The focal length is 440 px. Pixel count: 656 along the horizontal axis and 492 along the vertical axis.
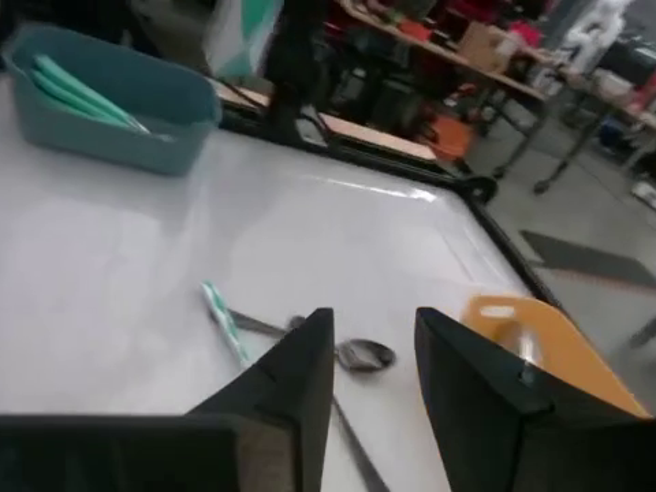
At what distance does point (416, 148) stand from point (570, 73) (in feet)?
10.755

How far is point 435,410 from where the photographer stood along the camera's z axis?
9.0 cm

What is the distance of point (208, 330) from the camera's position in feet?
1.220

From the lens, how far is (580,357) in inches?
17.45

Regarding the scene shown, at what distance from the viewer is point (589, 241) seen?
11.827ft

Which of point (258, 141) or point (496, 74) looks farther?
point (496, 74)

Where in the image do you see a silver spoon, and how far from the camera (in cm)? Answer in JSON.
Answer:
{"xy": [356, 354], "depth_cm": 39.9}

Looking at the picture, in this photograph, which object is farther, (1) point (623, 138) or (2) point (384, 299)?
(1) point (623, 138)

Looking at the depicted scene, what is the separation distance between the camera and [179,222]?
459 millimetres

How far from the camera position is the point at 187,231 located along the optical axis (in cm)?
45.3

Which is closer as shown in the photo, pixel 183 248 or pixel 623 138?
pixel 183 248

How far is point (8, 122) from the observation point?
0.466 metres

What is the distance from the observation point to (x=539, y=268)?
113.92 inches

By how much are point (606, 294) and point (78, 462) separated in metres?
3.567

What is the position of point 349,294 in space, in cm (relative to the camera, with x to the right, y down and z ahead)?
(2.3, 5.3, 48.2)

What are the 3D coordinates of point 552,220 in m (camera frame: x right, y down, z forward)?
(1.861, -0.209, 3.630)

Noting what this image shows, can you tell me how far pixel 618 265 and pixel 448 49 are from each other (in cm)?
213.3

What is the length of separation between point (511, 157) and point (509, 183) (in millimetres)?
273
